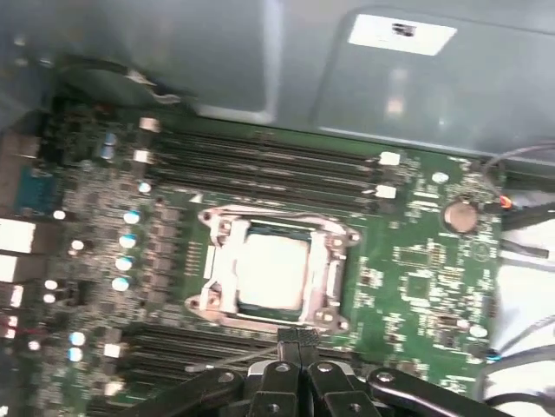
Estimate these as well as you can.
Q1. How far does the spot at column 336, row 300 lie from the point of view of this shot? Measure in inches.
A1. 8.5 inches.

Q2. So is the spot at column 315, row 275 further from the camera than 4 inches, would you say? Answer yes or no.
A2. Yes.

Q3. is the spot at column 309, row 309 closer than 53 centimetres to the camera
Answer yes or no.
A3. Yes.

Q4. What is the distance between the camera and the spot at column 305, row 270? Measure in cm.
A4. 21.6 centimetres.

